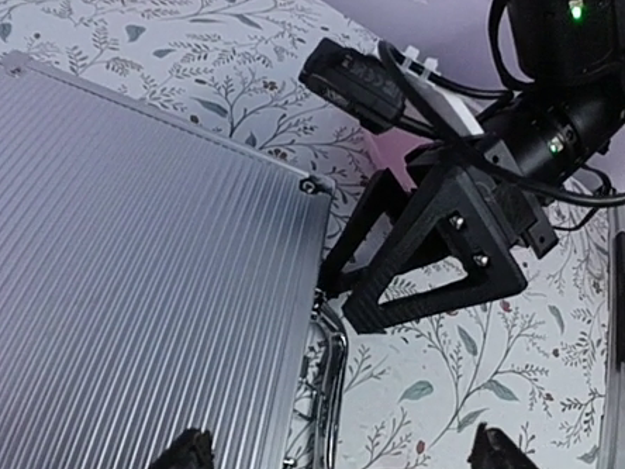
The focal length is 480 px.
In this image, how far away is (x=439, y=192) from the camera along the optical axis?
189 millimetres

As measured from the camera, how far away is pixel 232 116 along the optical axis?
36.1 cm

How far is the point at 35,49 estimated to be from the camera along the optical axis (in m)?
0.32

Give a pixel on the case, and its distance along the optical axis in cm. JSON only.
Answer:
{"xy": [80, 288], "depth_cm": 16.8}

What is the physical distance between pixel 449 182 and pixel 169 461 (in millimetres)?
149

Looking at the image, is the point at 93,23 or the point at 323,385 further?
the point at 93,23

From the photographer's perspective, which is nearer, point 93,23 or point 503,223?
point 503,223

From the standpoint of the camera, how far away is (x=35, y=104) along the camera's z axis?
20.9cm

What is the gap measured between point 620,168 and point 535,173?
46.6cm

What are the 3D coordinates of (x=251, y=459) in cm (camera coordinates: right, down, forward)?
(-2.2, 7.8, 15.3)

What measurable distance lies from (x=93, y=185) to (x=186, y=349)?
0.282 ft

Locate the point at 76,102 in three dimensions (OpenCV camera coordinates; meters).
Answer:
(-0.123, -0.067, 0.223)

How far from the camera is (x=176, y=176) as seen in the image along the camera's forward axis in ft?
0.72

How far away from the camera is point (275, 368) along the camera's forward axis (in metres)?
0.18

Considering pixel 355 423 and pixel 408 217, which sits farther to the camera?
pixel 355 423

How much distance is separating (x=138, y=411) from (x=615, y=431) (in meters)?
0.34

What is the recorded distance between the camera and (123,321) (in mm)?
168

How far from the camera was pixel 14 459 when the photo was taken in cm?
12.2

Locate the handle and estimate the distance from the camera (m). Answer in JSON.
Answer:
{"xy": [325, 402], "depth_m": 0.244}
